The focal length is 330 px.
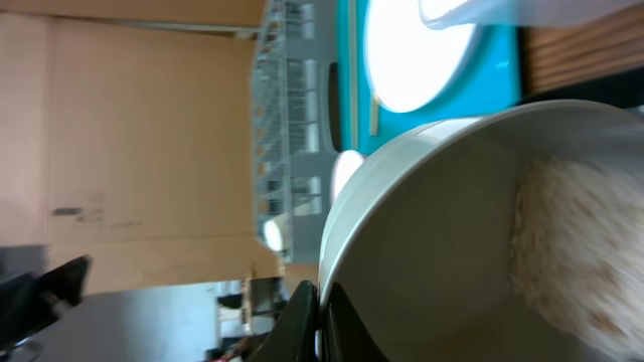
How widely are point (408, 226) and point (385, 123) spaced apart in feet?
0.975

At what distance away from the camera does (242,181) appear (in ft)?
3.528

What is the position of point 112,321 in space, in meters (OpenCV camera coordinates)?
(-1.854, 1.270, 2.895)

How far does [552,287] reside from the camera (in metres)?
0.132

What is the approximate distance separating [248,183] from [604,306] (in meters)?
1.019

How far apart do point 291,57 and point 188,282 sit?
816 millimetres

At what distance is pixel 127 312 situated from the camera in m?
2.929

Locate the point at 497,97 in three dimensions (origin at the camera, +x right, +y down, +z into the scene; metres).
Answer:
(0.139, -0.064, 0.252)

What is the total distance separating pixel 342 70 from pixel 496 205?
1.387 ft

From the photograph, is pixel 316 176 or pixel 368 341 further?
pixel 316 176

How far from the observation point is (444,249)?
142 mm

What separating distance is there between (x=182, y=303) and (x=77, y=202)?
2.420 metres

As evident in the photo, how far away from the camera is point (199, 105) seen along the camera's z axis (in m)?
1.043

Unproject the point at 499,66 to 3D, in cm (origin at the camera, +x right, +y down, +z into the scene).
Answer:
(13.9, -8.7, 24.9)

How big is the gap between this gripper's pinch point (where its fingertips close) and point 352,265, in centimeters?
3.2

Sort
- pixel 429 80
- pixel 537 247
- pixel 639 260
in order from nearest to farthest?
pixel 639 260, pixel 537 247, pixel 429 80

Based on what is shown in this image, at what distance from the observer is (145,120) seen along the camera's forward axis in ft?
3.283

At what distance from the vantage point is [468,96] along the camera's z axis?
0.918 ft

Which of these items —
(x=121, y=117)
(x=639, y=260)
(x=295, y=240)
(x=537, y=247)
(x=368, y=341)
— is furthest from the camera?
(x=121, y=117)

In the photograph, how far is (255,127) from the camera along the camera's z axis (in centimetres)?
98.2

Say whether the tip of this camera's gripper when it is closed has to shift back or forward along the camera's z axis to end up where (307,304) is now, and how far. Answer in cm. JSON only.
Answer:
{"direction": "back", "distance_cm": 1.7}

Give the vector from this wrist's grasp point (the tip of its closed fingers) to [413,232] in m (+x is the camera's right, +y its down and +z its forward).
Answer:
(0.039, -0.013, 0.040)

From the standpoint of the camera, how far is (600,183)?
0.115 m

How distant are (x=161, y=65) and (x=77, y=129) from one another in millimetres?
307

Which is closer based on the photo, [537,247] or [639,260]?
[639,260]

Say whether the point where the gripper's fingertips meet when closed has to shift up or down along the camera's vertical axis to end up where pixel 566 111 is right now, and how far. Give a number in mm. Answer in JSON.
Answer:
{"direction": "up", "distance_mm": 55}

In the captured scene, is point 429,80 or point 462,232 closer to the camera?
point 462,232
